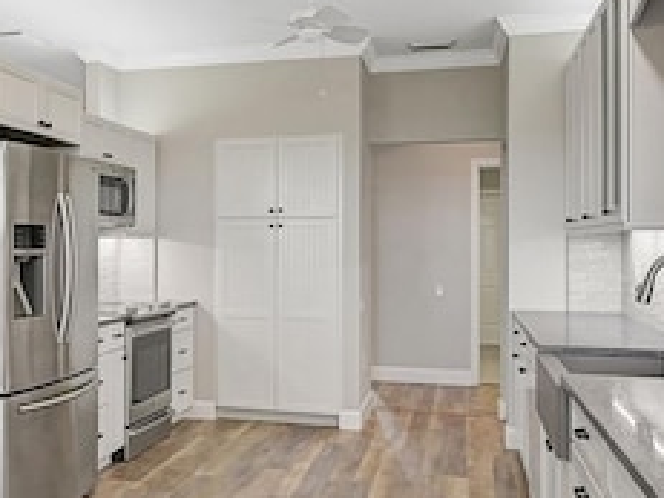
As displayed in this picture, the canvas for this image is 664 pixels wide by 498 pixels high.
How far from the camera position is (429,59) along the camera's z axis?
20.8 feet

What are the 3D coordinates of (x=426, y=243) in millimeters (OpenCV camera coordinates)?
(813, -59, 7691)

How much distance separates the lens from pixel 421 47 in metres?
6.09

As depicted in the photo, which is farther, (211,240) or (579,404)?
(211,240)

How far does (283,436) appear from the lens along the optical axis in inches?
216

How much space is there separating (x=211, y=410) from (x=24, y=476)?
256cm

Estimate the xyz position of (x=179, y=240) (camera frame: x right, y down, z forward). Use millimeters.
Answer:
(-1180, -68, 6003)

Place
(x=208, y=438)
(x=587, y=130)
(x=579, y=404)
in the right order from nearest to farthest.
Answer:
1. (x=579, y=404)
2. (x=587, y=130)
3. (x=208, y=438)

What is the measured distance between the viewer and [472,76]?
634 cm

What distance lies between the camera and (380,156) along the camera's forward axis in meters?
7.66

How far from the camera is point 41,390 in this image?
11.7 ft

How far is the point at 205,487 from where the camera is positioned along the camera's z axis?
4.29m

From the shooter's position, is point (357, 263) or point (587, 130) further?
point (357, 263)

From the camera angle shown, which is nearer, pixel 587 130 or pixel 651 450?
pixel 651 450

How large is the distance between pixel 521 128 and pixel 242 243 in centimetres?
205

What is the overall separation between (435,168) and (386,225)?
2.26 feet

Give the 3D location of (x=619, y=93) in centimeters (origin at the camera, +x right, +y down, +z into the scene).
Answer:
(110, -62, 344)

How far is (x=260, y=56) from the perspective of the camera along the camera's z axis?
5.88m

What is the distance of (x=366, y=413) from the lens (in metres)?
6.27

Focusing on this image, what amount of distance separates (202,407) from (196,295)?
2.73ft

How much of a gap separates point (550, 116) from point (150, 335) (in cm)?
290

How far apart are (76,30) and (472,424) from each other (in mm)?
3933

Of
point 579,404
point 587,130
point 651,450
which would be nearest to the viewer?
point 651,450
